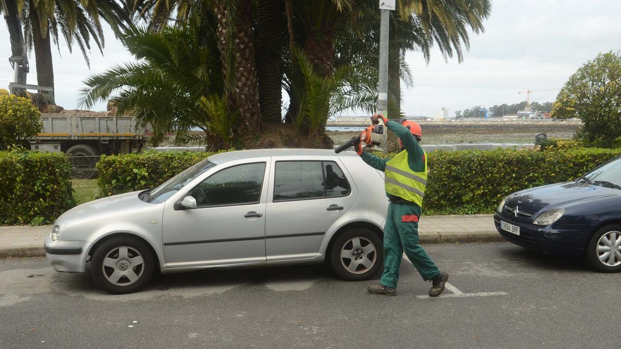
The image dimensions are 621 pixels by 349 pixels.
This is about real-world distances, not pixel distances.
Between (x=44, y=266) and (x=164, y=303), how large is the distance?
232 cm

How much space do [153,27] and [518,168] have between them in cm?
1446

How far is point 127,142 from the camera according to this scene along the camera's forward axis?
19.0m

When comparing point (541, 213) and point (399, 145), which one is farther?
point (541, 213)

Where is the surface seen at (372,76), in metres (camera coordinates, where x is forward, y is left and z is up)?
(11.17, -1.32, 2.07)

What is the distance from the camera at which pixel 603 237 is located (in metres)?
6.19

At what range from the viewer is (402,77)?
64.7 ft

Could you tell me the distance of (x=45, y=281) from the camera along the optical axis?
19.2ft

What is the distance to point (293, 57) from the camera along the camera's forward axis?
37.0 feet

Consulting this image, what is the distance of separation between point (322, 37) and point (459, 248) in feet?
20.0

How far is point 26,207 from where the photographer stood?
8375 mm

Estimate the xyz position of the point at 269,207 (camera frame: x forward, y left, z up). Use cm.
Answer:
(557, 43, -35)

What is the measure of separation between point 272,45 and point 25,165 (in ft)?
18.8

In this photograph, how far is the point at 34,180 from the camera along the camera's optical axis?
830cm

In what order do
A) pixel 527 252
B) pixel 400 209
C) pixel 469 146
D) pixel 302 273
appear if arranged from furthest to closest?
1. pixel 469 146
2. pixel 527 252
3. pixel 302 273
4. pixel 400 209

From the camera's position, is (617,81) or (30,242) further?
(617,81)

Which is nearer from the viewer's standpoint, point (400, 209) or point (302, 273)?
point (400, 209)

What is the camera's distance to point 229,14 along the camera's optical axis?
10123mm

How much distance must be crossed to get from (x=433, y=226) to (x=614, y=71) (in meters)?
10.3

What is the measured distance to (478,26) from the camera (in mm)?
18888

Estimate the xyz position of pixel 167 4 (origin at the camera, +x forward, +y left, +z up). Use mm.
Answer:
(14669, 3966, 4712)

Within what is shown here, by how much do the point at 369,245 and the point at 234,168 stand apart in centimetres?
170

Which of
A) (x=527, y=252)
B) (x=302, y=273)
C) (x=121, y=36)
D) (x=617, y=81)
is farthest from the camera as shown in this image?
(x=617, y=81)
